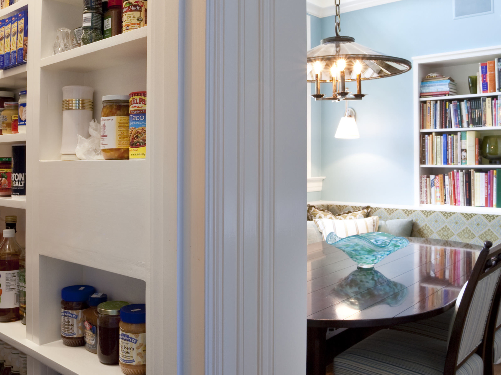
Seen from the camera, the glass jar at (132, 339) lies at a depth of 114 cm.
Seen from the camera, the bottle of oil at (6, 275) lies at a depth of 149 cm.
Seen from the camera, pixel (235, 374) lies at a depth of 88 cm.
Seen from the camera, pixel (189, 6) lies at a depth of 92 cm.
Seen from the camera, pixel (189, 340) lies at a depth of 92 cm.
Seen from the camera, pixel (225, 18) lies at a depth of 88 cm.
